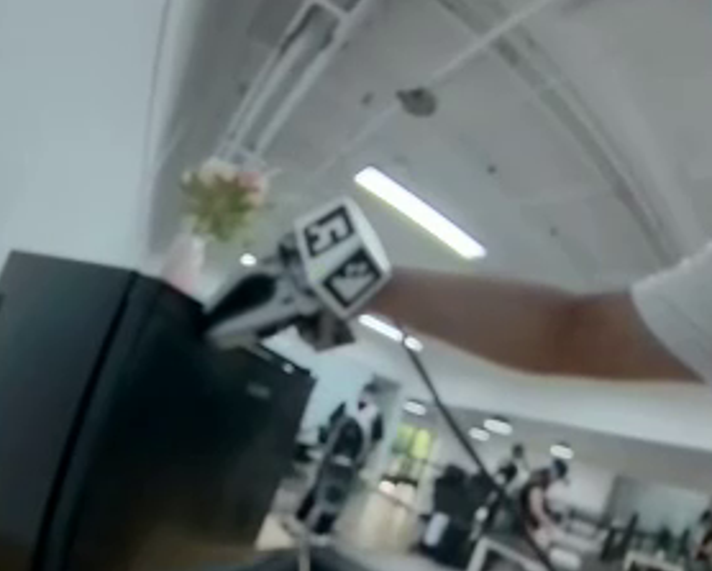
Q1. Which of point [211, 533] and point [72, 172] is the camera farther from?
A1. point [72, 172]

Q2. Relative to the camera, is point [180, 364] farther off than the fridge at [90, 431]? Write "NOT_FOUND" for anything that's not in the picture.
A2. Yes

Q3. Say the depth of point [567, 201]. In inches, please. Number only.
A3. 131.3

